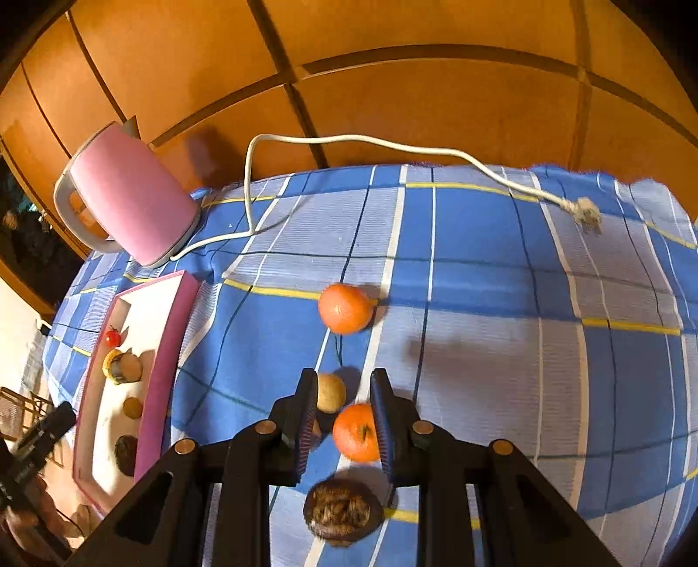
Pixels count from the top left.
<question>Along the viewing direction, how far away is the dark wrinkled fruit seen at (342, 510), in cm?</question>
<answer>12.0 centimeters.</answer>
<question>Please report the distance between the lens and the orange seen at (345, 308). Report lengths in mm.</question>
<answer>188 millimeters.</answer>
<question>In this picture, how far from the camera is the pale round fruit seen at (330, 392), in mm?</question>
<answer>171 millimeters.</answer>
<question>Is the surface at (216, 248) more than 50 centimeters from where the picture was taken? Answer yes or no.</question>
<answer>No.</answer>
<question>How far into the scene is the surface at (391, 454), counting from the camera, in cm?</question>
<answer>6.7 centimeters.</answer>
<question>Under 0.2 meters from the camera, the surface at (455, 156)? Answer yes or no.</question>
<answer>No.</answer>
